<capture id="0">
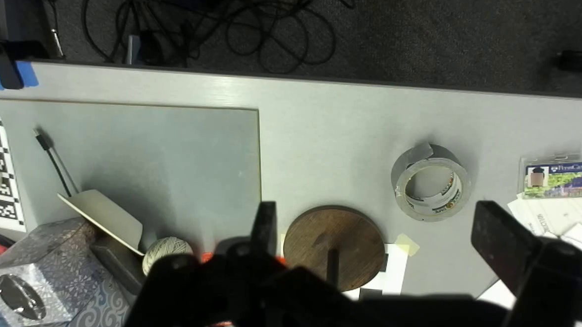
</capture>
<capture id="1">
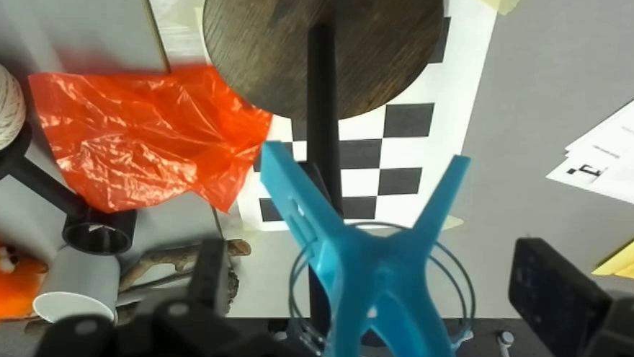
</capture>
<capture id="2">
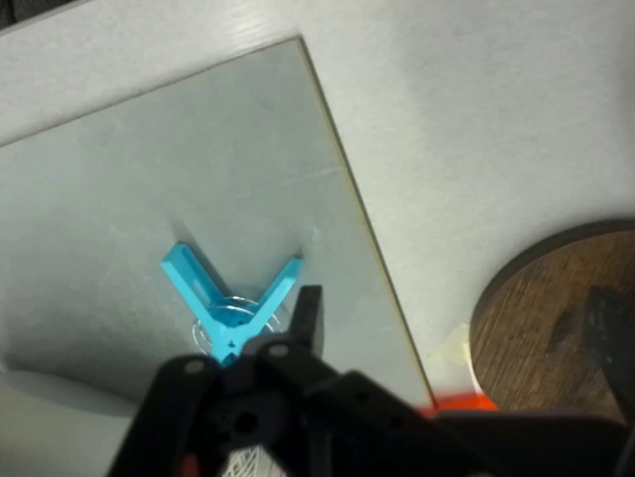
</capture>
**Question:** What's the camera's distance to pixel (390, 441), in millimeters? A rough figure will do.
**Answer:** 80 mm

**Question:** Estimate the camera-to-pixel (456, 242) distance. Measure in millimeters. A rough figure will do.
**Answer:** 286 mm

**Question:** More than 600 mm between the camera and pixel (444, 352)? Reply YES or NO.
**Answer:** NO

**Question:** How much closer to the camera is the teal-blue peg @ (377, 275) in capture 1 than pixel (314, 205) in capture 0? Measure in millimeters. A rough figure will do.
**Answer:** 412 mm

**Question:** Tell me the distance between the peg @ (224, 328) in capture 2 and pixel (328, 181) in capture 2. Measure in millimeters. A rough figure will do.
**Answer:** 115 mm

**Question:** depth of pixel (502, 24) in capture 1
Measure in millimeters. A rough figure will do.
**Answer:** 398 mm

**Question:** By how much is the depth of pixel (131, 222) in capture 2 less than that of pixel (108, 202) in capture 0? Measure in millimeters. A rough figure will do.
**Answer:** 247 mm

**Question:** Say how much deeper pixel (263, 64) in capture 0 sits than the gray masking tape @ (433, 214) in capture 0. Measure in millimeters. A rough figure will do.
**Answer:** 788 mm

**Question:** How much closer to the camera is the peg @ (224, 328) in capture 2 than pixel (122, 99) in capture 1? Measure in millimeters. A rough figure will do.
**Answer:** 98 mm

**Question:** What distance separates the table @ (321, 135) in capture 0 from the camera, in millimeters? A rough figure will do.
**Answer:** 542 mm

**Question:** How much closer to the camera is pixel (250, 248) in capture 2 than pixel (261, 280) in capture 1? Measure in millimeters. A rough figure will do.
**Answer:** 364 mm

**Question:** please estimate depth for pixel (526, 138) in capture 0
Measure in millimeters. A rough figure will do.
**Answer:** 500 mm

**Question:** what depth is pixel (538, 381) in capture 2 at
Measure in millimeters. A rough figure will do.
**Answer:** 312 mm

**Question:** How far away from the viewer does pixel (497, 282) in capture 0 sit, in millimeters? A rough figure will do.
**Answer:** 602 mm

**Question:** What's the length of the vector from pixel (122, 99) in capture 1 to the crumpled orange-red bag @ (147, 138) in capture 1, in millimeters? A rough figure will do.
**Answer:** 43 mm

